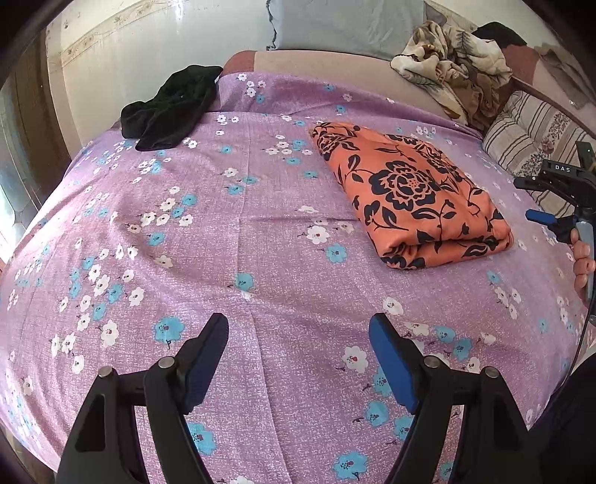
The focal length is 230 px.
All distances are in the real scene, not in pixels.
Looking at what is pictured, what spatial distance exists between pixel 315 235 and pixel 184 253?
137 millimetres

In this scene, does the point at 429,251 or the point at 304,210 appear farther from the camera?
the point at 304,210

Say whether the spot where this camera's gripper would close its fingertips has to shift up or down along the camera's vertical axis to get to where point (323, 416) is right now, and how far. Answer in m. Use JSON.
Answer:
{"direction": "down", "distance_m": 0.068}

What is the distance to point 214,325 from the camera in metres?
0.094

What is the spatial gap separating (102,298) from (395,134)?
633mm

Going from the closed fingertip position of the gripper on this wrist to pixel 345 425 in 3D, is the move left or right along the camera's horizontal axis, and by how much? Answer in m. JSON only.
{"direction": "right", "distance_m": 0.031}

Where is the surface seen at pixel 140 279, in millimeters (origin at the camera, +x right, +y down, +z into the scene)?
(-155, 23, 186)

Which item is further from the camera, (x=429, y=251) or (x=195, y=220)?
(x=195, y=220)

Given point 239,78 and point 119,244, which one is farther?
point 239,78

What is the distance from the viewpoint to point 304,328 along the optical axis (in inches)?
6.19

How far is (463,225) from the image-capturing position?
0.183 metres

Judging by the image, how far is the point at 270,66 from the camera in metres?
0.439

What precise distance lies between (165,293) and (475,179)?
564 millimetres

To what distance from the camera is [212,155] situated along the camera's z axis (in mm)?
363

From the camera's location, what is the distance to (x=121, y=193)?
11.25 inches

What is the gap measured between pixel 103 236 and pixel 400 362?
0.341 m

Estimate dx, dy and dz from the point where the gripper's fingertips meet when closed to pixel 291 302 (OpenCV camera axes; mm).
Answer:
(-4, 3, 50)

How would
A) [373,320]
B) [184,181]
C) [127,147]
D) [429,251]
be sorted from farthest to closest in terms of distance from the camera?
[127,147] > [184,181] > [429,251] > [373,320]

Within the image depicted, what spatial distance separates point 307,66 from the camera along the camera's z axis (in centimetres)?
44.7

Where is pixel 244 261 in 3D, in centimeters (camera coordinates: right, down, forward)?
(-4.9, 0.5, 21.0)

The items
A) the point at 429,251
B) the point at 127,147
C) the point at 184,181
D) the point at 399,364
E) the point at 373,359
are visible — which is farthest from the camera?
the point at 127,147

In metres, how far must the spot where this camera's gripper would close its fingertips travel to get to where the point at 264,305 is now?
0.034

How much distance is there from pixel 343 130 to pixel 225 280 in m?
0.291

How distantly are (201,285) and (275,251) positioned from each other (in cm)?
8.0

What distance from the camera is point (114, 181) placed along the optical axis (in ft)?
1.062

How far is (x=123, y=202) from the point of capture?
0.265 meters

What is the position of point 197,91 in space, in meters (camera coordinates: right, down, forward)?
(-0.267, -0.445, 0.454)
